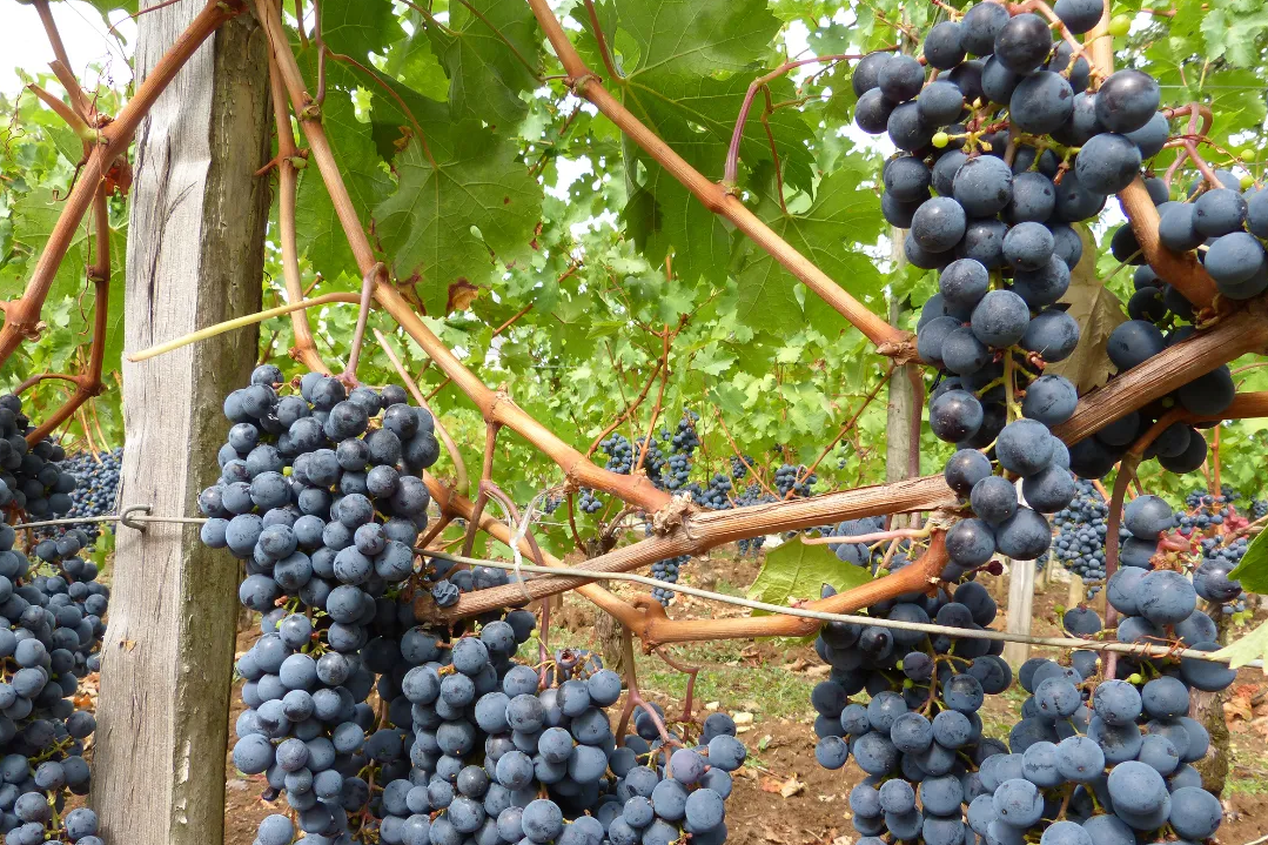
Tell me which of the green grape leaf near [456, 222] and the grape stem near [289, 222] is more distant from the lens.
Answer: green grape leaf
In the real world, how wide is the green grape leaf near [456, 222]? (Unit: cm) Just the number.
Answer: 9.1
I'm about to grab the grape stem near [289, 222]. How wide is it? (Unit: cm) Just the number.
Answer: 0.6
